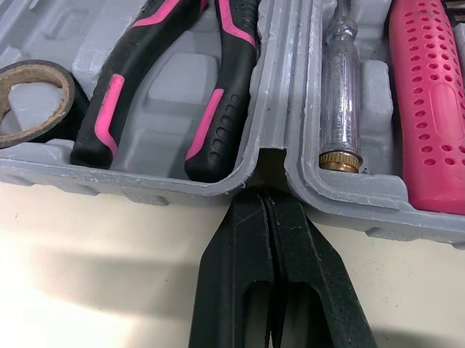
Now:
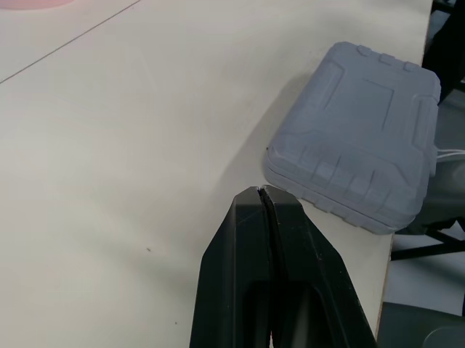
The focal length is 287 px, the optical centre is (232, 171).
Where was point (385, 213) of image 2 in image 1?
out of view
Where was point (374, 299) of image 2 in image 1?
out of view
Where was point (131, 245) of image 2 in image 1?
out of view
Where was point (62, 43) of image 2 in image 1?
out of view
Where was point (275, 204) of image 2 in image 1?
on the gripper
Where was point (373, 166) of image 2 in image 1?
out of view
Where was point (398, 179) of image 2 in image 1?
out of view
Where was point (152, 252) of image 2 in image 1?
out of view
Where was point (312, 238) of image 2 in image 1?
on the gripper
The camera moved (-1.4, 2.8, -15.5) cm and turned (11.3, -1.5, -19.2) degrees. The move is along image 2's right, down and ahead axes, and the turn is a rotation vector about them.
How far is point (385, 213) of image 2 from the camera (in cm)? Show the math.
Match in image 1: out of view, so can't triangulate
Estimated depth: about 19.7 cm
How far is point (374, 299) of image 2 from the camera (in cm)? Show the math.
Match in image 1: out of view, so can't triangulate
Estimated depth: about 19.8 cm
